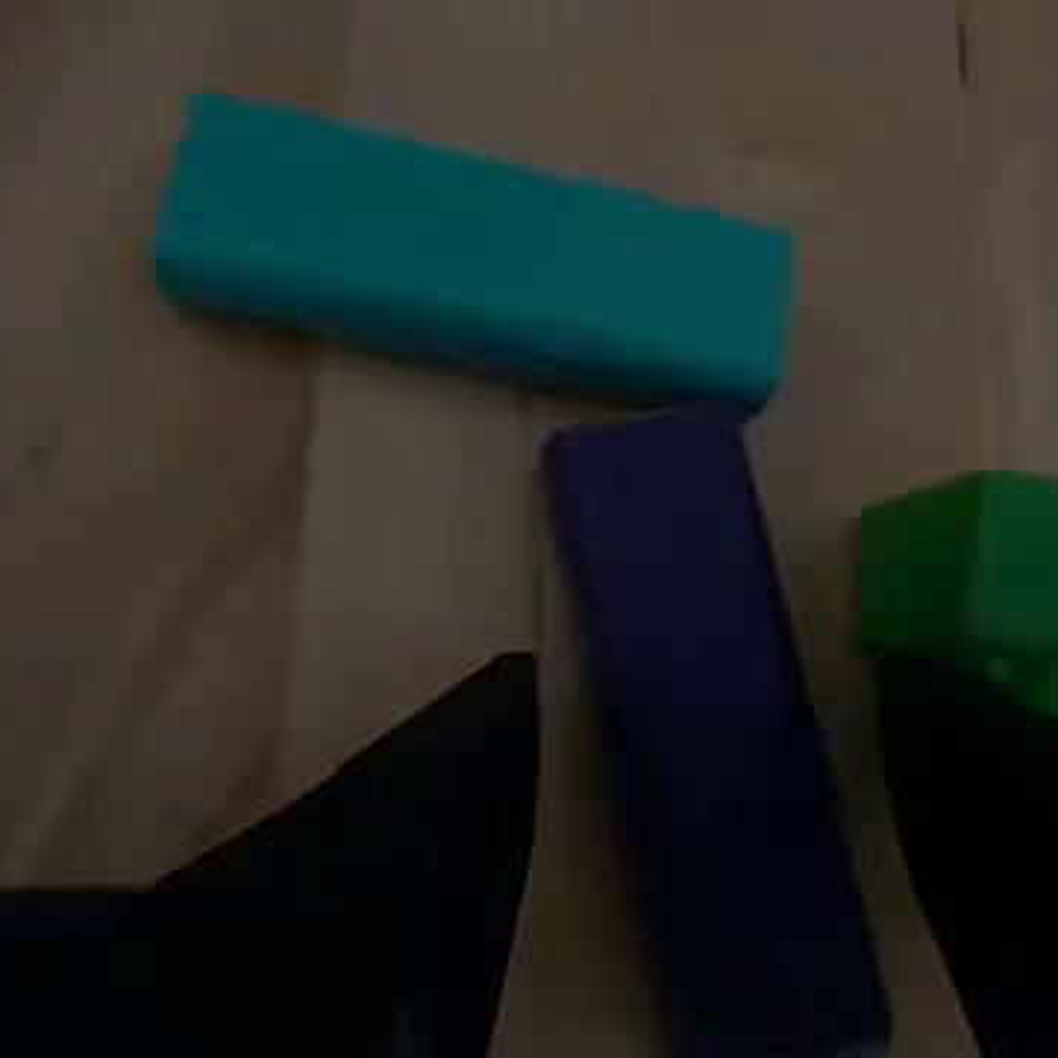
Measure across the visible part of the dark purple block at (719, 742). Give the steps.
Real size ~ 2.5 cm
Endpoints: (608, 770), (814, 720)
Apparent size = sqrt((814 - 608)**2 + (770 - 720)**2) = 212 px
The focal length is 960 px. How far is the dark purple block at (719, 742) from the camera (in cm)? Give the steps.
Distance from the camera = focal length * real size / apparent size = 960 * 2.5 / 212 = 11.3 cm
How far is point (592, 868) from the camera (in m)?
0.115
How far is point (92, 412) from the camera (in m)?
0.116
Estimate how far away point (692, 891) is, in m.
0.104
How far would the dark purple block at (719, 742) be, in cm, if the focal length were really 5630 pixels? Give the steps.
Distance from the camera = focal length * real size / apparent size = 5630 * 2.5 / 212 = 66.4 cm
